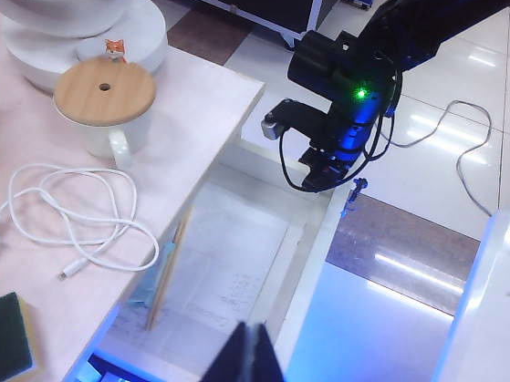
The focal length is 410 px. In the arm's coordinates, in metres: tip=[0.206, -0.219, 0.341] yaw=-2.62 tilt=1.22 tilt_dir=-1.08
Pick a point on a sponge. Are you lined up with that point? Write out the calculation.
Sponge: pixel (7, 336)
Spot straight below the gripper: below the image
Gap right in the image ≈ -0.202 m
Gap up in the image ≈ 0.078 m
Image right, in the arm's axes = (cos(yaw), sin(yaw)) = (cos(-2.62), sin(-2.62)) = (-0.867, -0.498)
Image up, in the arm's axes = (-sin(yaw), cos(yaw)) = (0.498, -0.867)
Move = gap right × image right + gap up × image up = -0.202 × (-0.867, -0.498) + 0.078 × (0.498, -0.867) = (0.214, 0.033) m
Goal = tip + move = (0.206, -0.219) + (0.214, 0.033) = (0.420, -0.186) m
Length of the move = √(0.214² + 0.033²) = 0.217 m
Lined up (within 0.02 m)? 0.217 ≥ 0.02, so no
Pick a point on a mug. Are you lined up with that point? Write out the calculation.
Mug: pixel (107, 105)
Spot straight below the gripper: below the image
Gap right in the image ≈ -0.175 m
Gap up in the image ≈ 0.304 m
Image right, in the arm's axes = (cos(yaw), sin(yaw)) = (cos(-2.62), sin(-2.62)) = (-0.867, -0.498)
Image up, in the arm's axes = (-sin(yaw), cos(yaw)) = (0.498, -0.867)
Move = gap right × image right + gap up × image up = -0.175 × (-0.867, -0.498) + 0.304 × (0.498, -0.867) = (0.303, -0.176) m
Goal = tip + move = (0.206, -0.219) + (0.303, -0.176) = (0.509, -0.395) m
Length of the move = √(0.303² + (-0.176)²) = 0.350 m
Lined up (within 0.02 m)? 0.350 ≥ 0.02, so no
